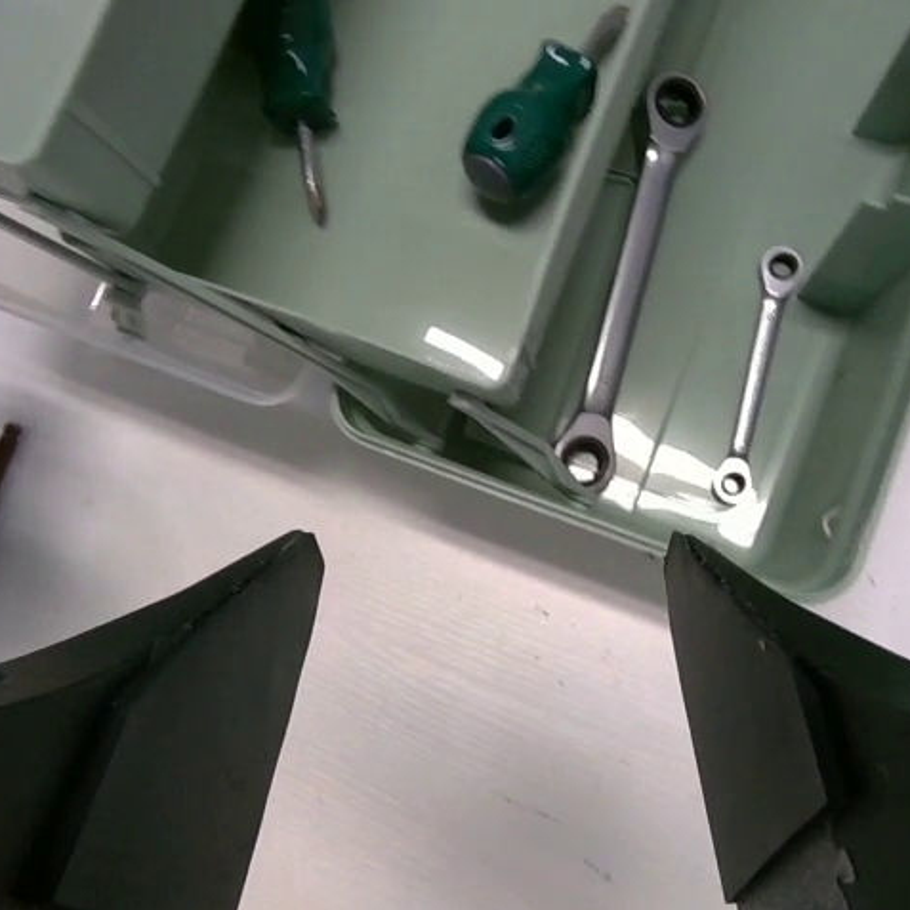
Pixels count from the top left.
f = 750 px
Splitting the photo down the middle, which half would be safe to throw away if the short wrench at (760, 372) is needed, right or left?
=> left
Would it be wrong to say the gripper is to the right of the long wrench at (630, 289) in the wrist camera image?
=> yes
